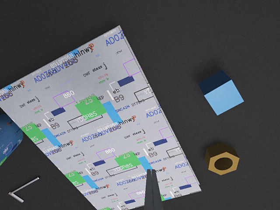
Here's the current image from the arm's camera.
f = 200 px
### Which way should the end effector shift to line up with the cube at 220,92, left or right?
Right.

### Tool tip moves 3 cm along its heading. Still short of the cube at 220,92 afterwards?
Yes.

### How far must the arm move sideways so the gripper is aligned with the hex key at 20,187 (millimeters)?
Left 184 mm.

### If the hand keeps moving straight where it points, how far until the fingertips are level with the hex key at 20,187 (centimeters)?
Roughly 8.4 cm.

